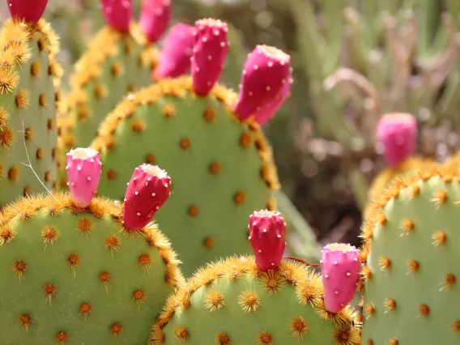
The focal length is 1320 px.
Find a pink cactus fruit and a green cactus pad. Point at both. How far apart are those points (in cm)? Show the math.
Pink cactus fruit: at (208, 53), depth ≈ 72.2 cm
Green cactus pad: at (193, 166), depth ≈ 73.2 cm
Difference in the image plane ≈ 6.2 cm
Depth difference = 73.2 - 72.2 = 1.0 cm
Straight-line distance = √(difference in the image plane² + depth difference²) = √(6.2² + 1.0²) = 6.3 cm
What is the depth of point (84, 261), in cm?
63.7
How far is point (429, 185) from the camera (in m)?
0.611
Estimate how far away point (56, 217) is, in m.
0.635
